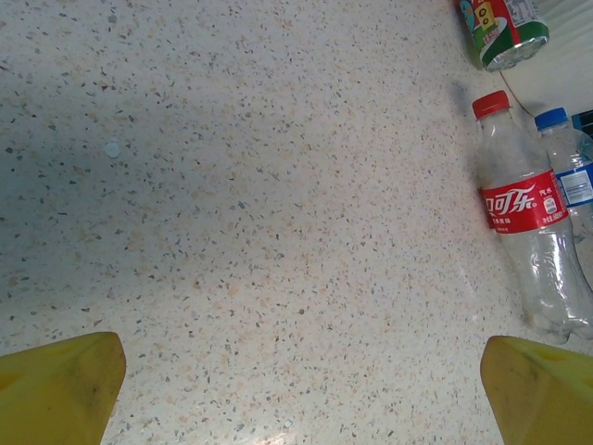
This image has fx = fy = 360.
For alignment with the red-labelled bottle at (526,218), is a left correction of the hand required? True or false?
False.
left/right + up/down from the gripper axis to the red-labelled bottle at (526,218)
20 centimetres to the right; 7 centimetres down.
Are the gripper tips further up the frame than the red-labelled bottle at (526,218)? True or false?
False.
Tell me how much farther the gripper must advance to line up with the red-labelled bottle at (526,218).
~22 centimetres.
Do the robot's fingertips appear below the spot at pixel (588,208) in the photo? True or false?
True.
